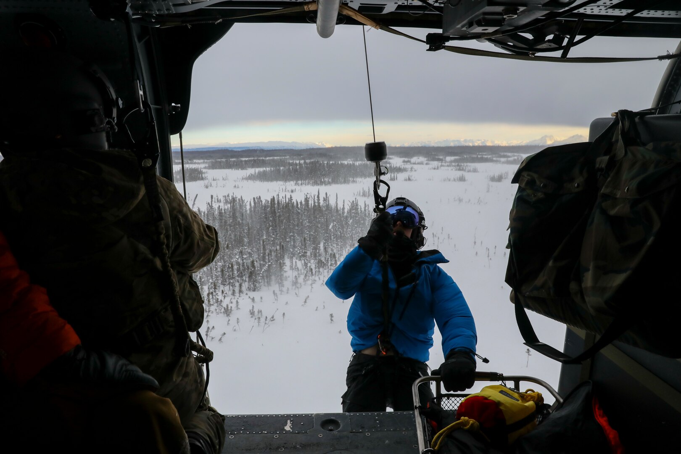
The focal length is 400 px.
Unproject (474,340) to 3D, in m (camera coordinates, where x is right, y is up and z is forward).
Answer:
(0.69, -0.58, 2.05)

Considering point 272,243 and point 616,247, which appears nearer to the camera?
point 616,247

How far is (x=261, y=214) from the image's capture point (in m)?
3.72

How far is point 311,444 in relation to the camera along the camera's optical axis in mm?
1984

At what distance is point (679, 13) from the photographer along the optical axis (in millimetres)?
2170

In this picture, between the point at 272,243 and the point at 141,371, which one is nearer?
the point at 141,371

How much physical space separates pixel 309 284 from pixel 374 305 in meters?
1.37

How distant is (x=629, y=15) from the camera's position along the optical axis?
1.60m

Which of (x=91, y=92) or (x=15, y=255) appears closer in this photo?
(x=15, y=255)

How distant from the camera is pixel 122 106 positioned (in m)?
1.57

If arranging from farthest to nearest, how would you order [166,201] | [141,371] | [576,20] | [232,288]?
[232,288]
[576,20]
[166,201]
[141,371]

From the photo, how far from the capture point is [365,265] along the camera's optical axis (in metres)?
2.16

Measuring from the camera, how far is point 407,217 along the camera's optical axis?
227cm

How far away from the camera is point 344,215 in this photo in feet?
11.8

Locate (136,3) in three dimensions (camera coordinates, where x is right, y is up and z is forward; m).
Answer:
(-0.86, 0.94, 1.68)

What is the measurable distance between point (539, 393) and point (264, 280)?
249 centimetres

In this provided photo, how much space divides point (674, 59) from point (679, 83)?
238 millimetres

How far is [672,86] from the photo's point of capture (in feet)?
7.43

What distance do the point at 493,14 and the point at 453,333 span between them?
4.86 feet

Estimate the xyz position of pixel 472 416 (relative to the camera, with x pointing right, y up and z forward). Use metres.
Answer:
(0.49, -0.71, 1.48)

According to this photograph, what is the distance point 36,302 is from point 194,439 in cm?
63

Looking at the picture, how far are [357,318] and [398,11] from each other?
5.59 feet

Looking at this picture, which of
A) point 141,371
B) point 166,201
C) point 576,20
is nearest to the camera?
point 141,371
